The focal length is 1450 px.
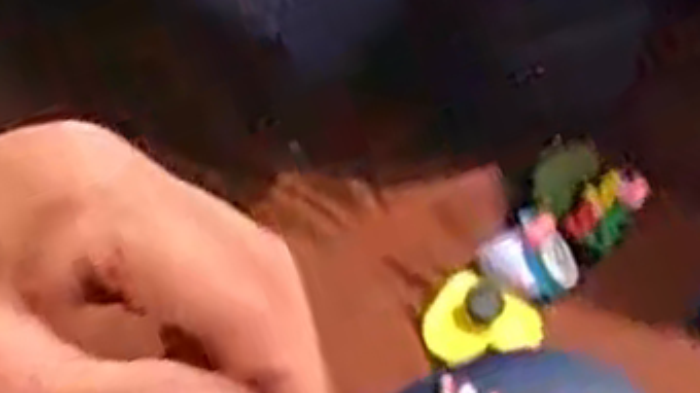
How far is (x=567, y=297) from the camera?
41.7cm

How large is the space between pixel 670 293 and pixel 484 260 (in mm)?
54

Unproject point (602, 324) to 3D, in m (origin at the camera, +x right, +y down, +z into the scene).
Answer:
(0.071, 0.036, 0.414)

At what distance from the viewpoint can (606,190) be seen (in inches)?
16.89

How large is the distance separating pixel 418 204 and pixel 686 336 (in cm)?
8.5

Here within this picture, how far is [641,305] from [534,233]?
0.037 meters

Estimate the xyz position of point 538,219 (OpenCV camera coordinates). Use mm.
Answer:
(54, 6, 416)

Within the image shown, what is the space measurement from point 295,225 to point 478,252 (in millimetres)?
54

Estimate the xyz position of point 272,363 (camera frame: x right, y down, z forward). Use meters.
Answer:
(-0.016, 0.034, 0.294)

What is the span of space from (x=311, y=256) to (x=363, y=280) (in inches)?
0.67

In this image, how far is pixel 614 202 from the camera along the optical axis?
16.86 inches

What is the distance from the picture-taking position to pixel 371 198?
42.9 centimetres

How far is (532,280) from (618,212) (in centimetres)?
3.6

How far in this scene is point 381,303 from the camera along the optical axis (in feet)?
1.364

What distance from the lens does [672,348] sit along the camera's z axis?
1.355ft

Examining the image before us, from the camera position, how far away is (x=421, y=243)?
423mm

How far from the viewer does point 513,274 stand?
413 mm

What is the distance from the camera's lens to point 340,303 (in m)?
0.414
